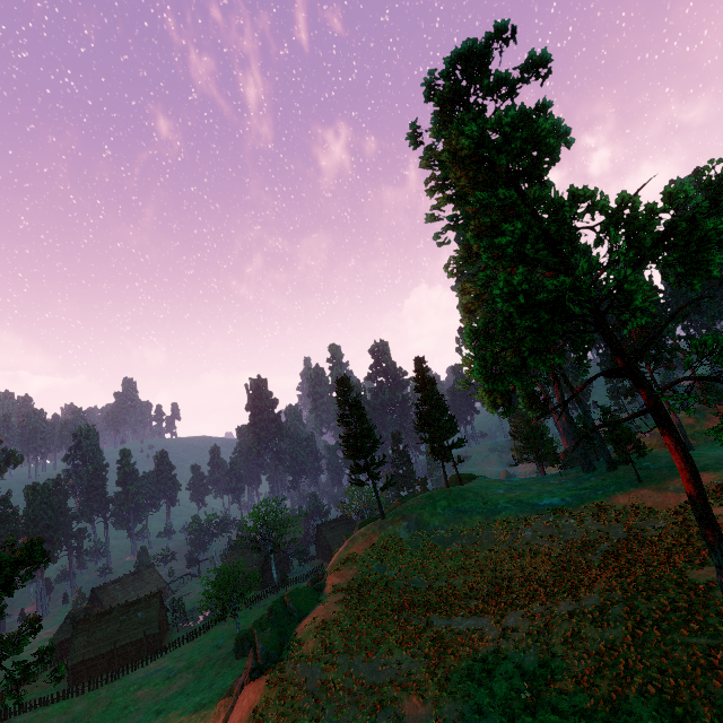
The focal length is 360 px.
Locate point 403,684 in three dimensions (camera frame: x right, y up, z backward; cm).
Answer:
(228, -1738, -1948)

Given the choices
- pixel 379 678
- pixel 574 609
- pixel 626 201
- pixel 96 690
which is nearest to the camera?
pixel 626 201

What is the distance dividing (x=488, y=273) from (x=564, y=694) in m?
17.2

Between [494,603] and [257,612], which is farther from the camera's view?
[257,612]

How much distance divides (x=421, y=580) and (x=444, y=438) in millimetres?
16821

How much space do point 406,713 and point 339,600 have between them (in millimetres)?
10995

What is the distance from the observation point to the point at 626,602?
17078mm

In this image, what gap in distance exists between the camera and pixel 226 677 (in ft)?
126

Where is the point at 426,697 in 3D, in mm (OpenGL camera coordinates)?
(3268, -16909, -18188)

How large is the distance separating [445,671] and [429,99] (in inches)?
1054

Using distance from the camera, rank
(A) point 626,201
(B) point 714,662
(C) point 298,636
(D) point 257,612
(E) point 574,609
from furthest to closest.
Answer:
1. (D) point 257,612
2. (C) point 298,636
3. (E) point 574,609
4. (B) point 714,662
5. (A) point 626,201

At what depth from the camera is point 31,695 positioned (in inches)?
2128

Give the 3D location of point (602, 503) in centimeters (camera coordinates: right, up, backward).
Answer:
(2073, -1219, -3108)

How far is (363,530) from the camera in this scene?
38750 millimetres

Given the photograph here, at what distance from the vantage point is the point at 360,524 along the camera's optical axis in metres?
42.5

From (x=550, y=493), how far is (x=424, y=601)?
18645 mm

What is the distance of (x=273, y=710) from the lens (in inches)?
843

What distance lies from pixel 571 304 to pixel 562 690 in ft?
54.7

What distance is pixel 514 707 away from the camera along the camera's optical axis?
50.3ft

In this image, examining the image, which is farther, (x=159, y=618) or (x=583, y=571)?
(x=159, y=618)

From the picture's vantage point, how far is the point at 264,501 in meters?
70.0

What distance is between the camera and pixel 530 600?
21.7 m

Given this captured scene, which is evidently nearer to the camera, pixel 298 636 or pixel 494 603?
pixel 494 603
